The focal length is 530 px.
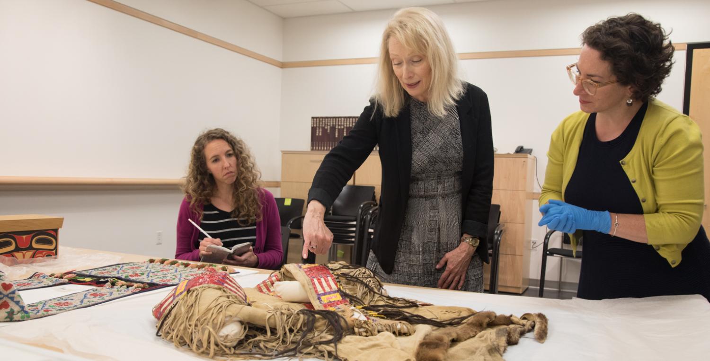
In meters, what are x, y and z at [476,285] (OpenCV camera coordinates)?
(0.41, 0.35, 1.78)

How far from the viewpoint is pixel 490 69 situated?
5723 millimetres

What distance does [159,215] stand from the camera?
5.04 meters

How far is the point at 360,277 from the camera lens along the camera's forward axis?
55.0 inches

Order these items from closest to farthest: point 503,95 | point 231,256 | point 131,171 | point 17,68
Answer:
point 231,256 → point 17,68 → point 131,171 → point 503,95

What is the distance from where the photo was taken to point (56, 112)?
4027 millimetres

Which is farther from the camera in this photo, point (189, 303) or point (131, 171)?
point (131, 171)

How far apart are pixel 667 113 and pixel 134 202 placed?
14.4ft

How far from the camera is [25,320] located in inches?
50.3

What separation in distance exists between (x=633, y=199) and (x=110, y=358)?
4.17 feet

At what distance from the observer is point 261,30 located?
6.32 m

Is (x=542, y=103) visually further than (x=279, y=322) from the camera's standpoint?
Yes

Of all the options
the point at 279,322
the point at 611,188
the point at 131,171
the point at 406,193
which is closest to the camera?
the point at 279,322

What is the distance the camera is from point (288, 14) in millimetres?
6559

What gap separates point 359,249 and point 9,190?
265 cm

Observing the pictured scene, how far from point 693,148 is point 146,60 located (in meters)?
4.52

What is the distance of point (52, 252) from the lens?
7.16ft

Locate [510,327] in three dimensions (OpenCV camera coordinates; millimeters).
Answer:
(335, 317, 1145)

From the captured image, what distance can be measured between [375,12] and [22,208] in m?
4.20

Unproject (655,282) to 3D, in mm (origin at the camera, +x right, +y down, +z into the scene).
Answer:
(808, 275, 1430)

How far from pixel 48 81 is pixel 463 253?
11.8 ft

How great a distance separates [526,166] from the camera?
196 inches

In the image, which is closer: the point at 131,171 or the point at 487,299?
the point at 487,299
